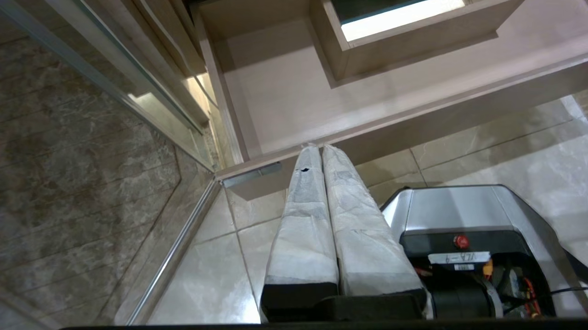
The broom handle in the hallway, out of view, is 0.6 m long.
Prompt: Which lies at a shorter distance from the camera: the point at [544, 73] or the point at [154, 64]? Tell me briefly.
Response: It looks like the point at [544, 73] is nearer.

Prompt: From the camera, how far is the point at [297, 69]? Answer in m. Tell me briefly.
Response: Roughly 0.710 m from the viewpoint.

Prompt: If I'm looking through this camera, how far away is the point at [415, 181]? Answer in m. Tell me briefly.
Response: It's 0.896 m away.

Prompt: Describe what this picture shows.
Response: A gripper with two pale, wrapped fingers points toward an open wooden drawer above a tiled floor, with a grey and black robot base on the right and a metal rail along the floor on the left.

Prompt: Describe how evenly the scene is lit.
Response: The lighting is uneven, with the left side darker than the pale floor and the open drawer.

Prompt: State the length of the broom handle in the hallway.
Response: The broom handle in the hallway is 0.6 m long.

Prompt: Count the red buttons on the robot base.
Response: There is one red button on the robot base.

